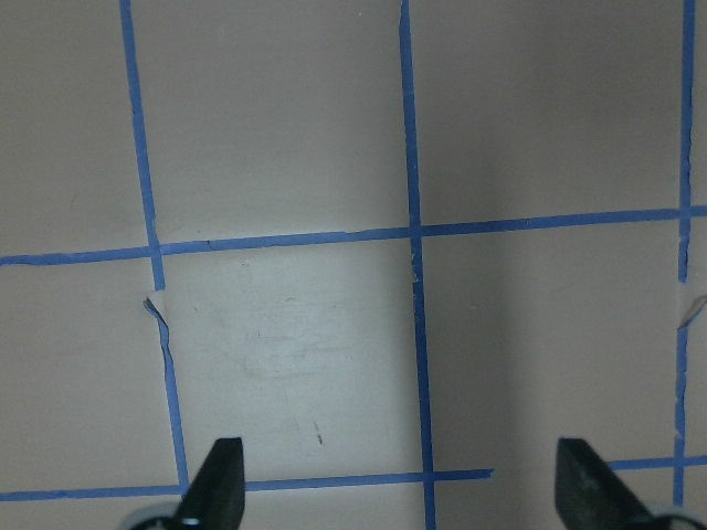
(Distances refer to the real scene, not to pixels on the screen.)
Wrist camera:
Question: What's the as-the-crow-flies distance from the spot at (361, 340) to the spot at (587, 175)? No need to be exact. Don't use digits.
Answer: twenty-five centimetres

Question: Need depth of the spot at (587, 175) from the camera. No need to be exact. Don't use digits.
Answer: forty-five centimetres

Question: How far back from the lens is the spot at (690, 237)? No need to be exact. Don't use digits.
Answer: forty-six centimetres

